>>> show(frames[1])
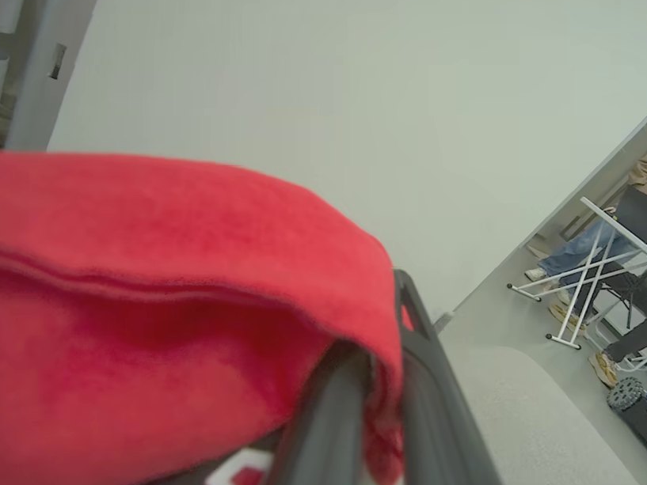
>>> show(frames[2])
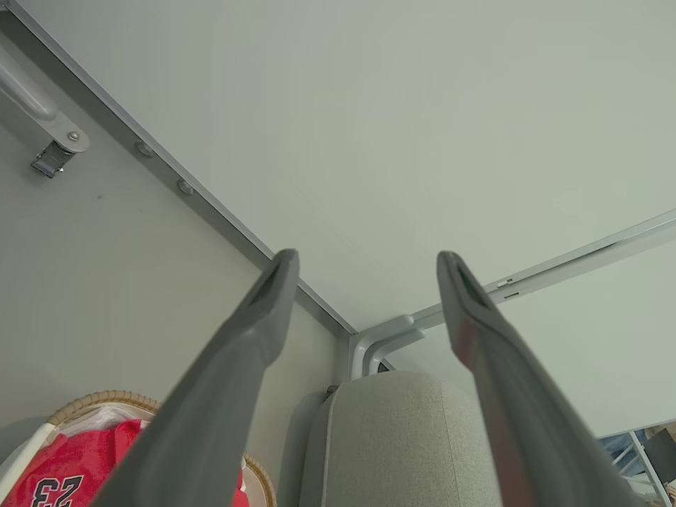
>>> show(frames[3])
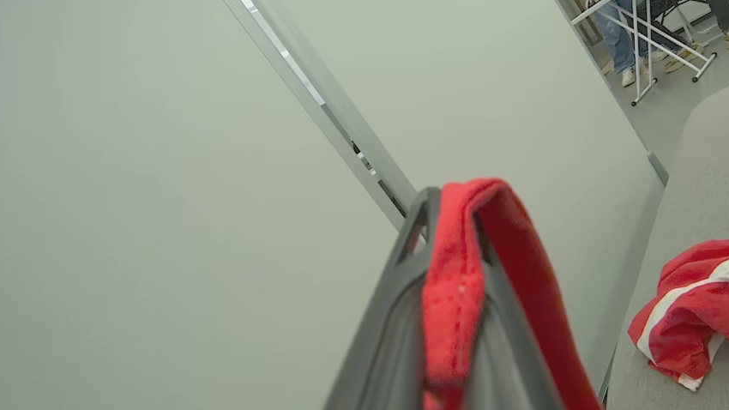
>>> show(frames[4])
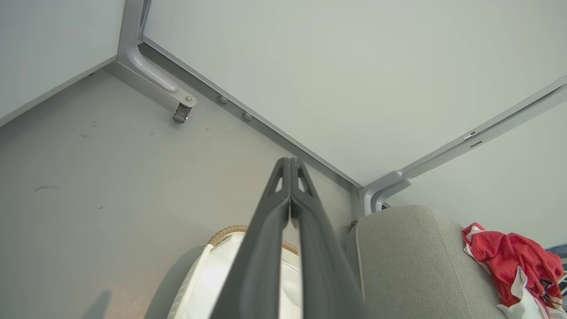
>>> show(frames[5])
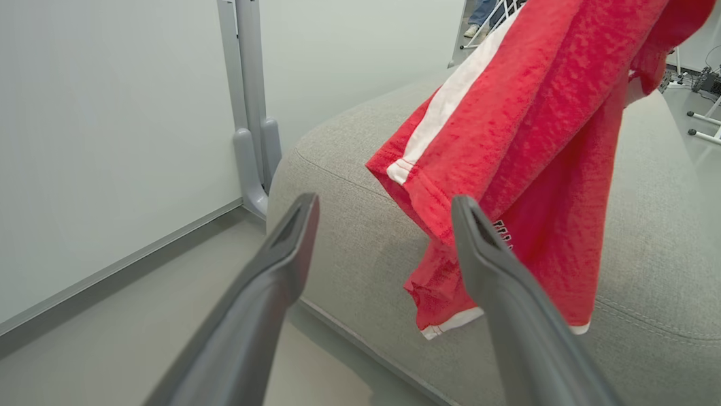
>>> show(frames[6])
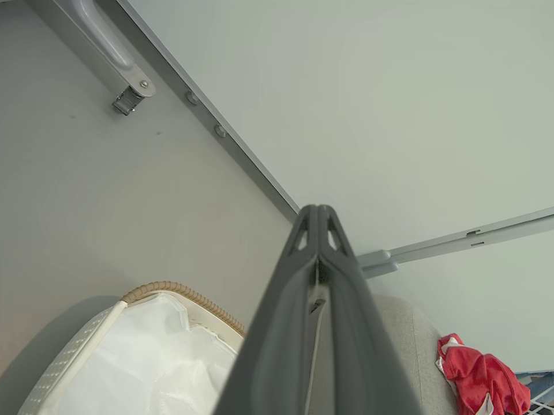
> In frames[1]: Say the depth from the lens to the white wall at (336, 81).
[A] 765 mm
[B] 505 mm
[B]
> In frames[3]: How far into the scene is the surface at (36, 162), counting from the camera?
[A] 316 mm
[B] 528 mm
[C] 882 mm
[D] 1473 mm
[B]
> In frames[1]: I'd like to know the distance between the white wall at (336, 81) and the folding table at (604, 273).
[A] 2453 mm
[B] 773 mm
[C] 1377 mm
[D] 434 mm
[A]
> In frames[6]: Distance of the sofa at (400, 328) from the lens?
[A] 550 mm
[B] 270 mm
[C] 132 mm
[A]
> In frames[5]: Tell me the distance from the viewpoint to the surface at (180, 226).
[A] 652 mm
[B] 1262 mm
[A]
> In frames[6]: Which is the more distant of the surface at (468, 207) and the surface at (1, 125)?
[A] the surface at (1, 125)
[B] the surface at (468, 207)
[B]
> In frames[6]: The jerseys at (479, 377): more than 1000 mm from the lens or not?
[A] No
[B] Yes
[A]
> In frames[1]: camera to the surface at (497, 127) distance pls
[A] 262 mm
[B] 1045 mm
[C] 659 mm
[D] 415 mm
[C]
